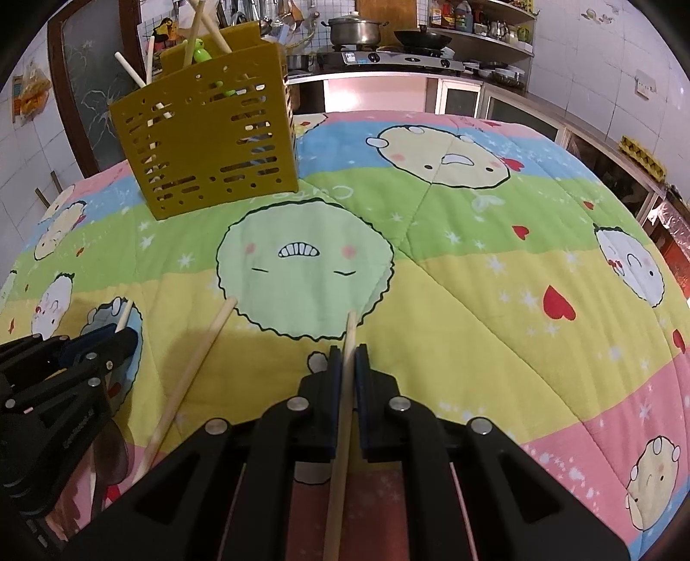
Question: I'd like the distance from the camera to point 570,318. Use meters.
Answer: 0.117 m

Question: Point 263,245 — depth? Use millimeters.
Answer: 167 mm

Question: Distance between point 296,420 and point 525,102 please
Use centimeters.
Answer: 148.9 cm

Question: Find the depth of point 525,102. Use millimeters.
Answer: 840 mm

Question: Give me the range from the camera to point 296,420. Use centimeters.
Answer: 6.8 cm

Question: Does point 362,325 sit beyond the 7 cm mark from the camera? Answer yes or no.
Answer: Yes

